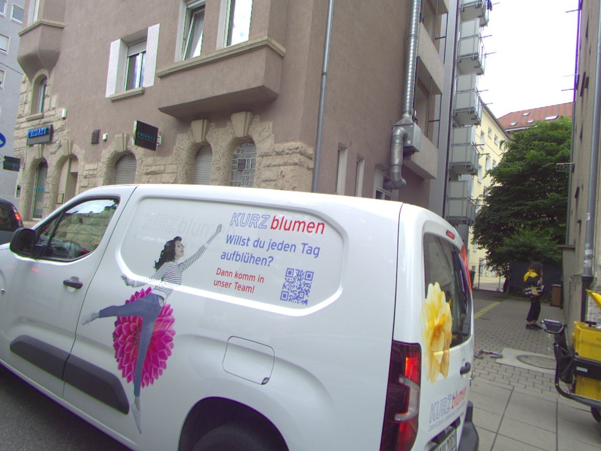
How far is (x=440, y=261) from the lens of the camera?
1786 mm

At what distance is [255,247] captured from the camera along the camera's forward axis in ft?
5.99

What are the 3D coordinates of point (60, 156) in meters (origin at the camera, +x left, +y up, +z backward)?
(8.56, 2.36, -13.93)

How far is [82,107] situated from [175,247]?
1359 cm

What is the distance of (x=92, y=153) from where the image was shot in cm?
1267

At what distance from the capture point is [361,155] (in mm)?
9917

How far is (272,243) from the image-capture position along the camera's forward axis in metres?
1.80

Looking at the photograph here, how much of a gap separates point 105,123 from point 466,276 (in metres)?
13.0

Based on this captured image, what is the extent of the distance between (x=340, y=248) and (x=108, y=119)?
42.0 ft

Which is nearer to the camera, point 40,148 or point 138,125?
point 138,125

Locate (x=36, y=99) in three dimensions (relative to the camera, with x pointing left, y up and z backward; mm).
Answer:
(10649, 4868, -15866)

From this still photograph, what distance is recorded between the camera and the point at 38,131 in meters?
14.7

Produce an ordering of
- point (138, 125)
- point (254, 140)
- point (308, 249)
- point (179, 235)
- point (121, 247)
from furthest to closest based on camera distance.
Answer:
point (138, 125), point (254, 140), point (121, 247), point (179, 235), point (308, 249)

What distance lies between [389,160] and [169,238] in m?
9.99

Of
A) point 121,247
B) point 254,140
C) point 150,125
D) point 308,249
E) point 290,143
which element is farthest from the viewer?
point 150,125

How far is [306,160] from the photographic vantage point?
787 cm

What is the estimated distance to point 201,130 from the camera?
949cm

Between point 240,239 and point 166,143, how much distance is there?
30.3 ft

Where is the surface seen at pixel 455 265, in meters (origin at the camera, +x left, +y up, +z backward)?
(-0.85, -0.21, -1.98)

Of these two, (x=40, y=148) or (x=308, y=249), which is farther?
(x=40, y=148)

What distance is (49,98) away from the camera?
48.8 ft

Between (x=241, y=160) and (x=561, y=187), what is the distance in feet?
64.3

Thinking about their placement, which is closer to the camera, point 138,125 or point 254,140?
point 254,140
